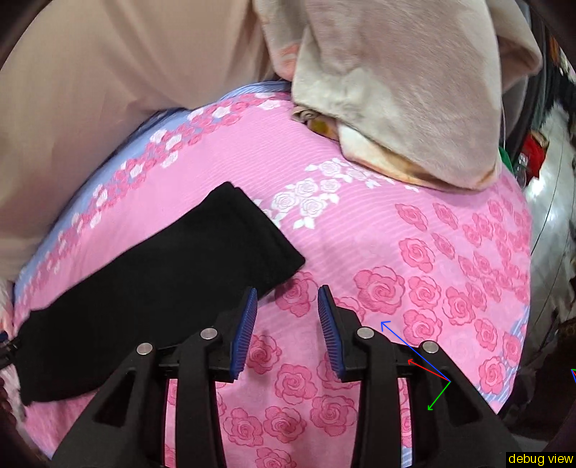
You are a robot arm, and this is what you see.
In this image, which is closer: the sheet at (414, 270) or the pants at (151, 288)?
sheet
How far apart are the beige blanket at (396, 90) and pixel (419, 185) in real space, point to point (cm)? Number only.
11.3
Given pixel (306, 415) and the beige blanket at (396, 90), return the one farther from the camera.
beige blanket at (396, 90)
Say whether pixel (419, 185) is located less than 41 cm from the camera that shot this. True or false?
true
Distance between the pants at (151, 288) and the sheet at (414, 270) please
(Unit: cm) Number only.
26.0
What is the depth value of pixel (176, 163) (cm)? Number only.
31.9
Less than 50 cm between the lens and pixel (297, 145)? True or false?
true
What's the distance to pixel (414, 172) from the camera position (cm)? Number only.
21.9
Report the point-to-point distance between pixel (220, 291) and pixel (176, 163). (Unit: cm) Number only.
24.6
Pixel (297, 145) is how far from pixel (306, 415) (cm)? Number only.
29.5
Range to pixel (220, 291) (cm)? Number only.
18.6
